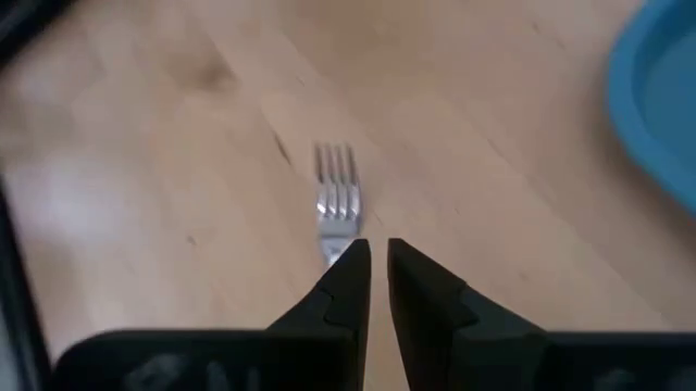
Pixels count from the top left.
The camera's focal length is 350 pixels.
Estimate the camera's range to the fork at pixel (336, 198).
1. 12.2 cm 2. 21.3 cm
2. 21.3 cm
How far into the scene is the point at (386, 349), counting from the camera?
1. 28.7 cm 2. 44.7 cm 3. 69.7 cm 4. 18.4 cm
4. 18.4 cm
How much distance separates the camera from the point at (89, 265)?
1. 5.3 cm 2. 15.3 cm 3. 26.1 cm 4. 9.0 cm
3. 26.1 cm
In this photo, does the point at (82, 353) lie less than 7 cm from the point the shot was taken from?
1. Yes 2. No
1. Yes
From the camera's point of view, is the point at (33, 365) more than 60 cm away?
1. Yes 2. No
2. No
